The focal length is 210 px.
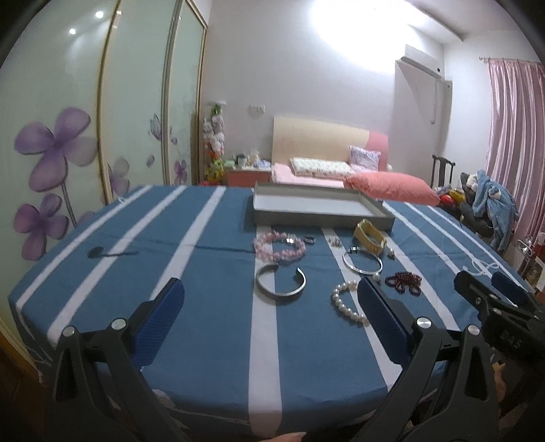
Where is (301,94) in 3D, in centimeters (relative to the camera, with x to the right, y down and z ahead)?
(33.5, -147.7, 207.2)

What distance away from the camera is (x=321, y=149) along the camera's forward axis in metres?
2.292

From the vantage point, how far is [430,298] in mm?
239

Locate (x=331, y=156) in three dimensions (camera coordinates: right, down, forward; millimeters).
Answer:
(698, -775, 2323)

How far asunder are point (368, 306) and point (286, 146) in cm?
235.7

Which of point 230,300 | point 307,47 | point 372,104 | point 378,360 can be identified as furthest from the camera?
point 372,104

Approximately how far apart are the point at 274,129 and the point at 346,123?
35.29 inches

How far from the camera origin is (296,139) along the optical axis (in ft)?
7.361

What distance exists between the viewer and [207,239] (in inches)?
14.06

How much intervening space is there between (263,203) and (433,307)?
44.0 cm

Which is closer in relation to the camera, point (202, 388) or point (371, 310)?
point (371, 310)

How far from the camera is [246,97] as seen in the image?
2065mm

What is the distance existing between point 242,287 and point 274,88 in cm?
239.4

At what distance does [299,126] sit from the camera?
2192mm

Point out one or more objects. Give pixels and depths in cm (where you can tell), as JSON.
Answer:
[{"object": "open silver cuff", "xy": [280, 280], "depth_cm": 27.9}, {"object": "shallow grey tray", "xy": [316, 219], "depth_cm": 41.7}, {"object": "pink bead bracelet", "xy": [279, 245]}, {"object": "thin silver bangle", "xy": [361, 263]}, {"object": "pearl bracelet", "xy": [347, 303]}, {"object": "yellow watch", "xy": [369, 237]}]

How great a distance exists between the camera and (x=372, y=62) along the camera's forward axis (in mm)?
1860

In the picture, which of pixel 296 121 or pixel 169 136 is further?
pixel 296 121

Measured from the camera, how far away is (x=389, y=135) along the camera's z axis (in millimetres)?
2278
